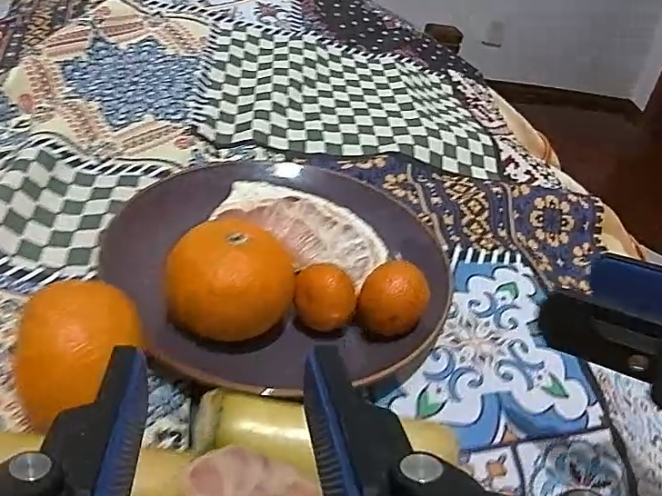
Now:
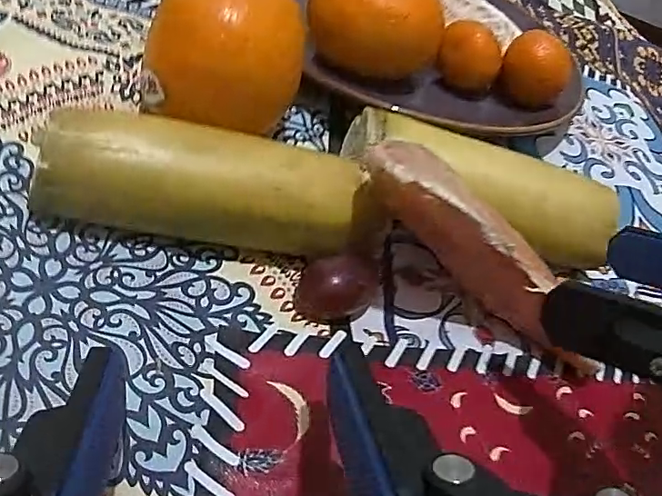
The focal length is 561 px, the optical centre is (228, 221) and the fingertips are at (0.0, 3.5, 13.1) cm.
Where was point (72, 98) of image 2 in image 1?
out of view
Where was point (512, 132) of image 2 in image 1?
[359, 385]
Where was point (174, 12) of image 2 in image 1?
[26, 345]
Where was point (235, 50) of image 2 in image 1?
[74, 377]
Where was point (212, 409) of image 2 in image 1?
out of view
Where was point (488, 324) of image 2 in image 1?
out of view
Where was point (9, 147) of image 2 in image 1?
out of view
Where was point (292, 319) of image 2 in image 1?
out of view
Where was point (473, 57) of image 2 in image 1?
[325, 306]
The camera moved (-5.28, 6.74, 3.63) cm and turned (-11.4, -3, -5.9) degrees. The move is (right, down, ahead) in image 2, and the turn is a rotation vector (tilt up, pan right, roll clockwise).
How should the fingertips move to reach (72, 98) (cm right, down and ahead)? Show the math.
In image 1: out of view, so can't triangulate
Depth ≈ 20.4 cm
Right of the camera ≈ -6.0 cm
Down from the camera ≈ -4.7 cm
Offset = (right, down, depth) - fingertips = (-6.0, -4.7, 20.4) - (0.0, 3.5, 13.1) = (-6.0, -8.2, 7.3) cm
Would closing now pinch that exact spot? no
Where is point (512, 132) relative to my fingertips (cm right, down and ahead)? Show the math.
In image 1: (359, 385)
Lens distortion: too large to triangulate
Depth ≈ 20.5 cm
Right of the camera ≈ 11.5 cm
Down from the camera ≈ -3.6 cm
Offset = (right, down, depth) - fingertips = (11.5, -3.6, 20.5) - (0.0, 3.5, 13.1) = (11.5, -7.1, 7.4) cm
Would closing now pinch that exact spot? no
